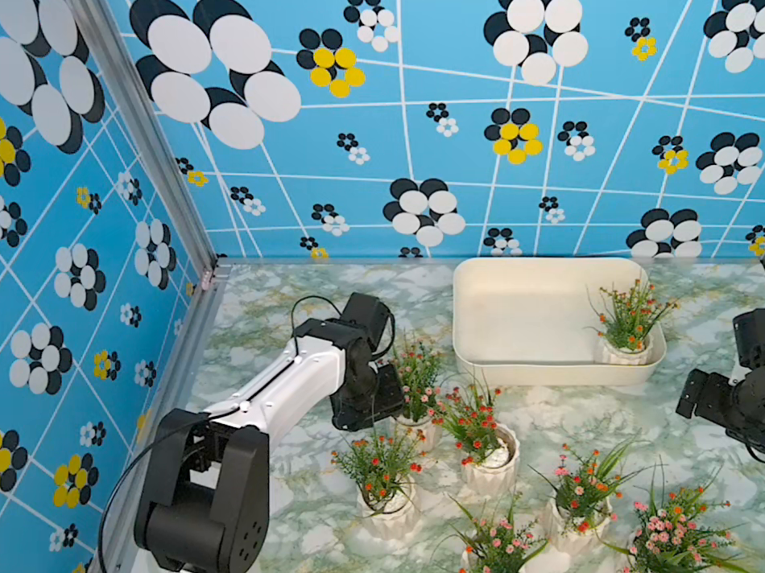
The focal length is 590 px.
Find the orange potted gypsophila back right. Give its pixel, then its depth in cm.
(627, 316), 99.7 cm
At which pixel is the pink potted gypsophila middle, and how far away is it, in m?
(580, 511), 0.783 m
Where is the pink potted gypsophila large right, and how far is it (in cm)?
(676, 545), 71.4 cm
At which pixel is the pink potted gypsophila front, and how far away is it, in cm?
(497, 548), 73.6 cm
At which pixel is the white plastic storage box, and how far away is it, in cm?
(532, 323), 116.7 cm
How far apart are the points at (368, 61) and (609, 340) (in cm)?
59.5
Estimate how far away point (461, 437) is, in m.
0.850
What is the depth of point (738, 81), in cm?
95.5
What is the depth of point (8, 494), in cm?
73.0
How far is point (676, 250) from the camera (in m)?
1.252
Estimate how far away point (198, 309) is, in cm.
120.7
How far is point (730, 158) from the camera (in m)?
1.083
